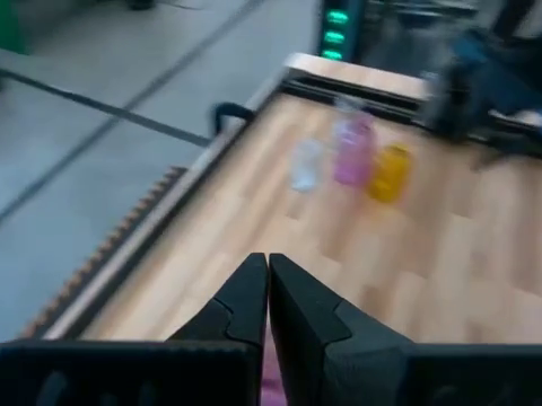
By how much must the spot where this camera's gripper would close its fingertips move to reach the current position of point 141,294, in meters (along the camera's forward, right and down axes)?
(0.425, -0.196, 0.119)

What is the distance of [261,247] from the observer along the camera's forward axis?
594mm

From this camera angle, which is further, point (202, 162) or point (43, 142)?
point (43, 142)

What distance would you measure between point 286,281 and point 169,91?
2607mm

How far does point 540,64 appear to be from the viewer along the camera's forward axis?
301 mm

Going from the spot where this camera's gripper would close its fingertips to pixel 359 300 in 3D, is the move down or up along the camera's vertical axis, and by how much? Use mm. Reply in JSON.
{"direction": "down", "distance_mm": 120}

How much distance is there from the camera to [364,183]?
0.682 metres

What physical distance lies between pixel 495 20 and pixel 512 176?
0.278m

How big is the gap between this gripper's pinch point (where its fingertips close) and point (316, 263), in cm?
47.8

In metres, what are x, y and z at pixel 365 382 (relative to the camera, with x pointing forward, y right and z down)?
(0.047, 0.012, 0.023)

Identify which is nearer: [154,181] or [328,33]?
[154,181]

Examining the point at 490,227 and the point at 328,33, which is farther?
the point at 328,33

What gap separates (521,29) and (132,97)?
7.596 feet

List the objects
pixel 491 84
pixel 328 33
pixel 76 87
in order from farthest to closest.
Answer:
1. pixel 76 87
2. pixel 328 33
3. pixel 491 84

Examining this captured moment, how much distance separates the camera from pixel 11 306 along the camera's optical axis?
1409mm

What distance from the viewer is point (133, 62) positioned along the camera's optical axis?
2.721 meters

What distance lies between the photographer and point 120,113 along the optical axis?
7.535ft

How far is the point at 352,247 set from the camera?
59.6cm

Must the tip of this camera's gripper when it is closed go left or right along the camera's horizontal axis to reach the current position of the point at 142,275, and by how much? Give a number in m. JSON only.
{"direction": "left", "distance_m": 0.201}

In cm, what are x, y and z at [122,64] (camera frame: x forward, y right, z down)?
(270.6, -114.1, -106.2)

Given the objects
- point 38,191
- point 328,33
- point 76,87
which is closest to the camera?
point 38,191

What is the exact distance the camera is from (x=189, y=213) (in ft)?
2.090

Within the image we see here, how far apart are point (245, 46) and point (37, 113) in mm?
1595

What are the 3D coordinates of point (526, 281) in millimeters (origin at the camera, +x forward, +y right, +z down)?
(561, 369, 114)

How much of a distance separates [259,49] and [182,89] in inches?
29.87

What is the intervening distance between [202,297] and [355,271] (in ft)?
0.767

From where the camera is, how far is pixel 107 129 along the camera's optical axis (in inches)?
85.98
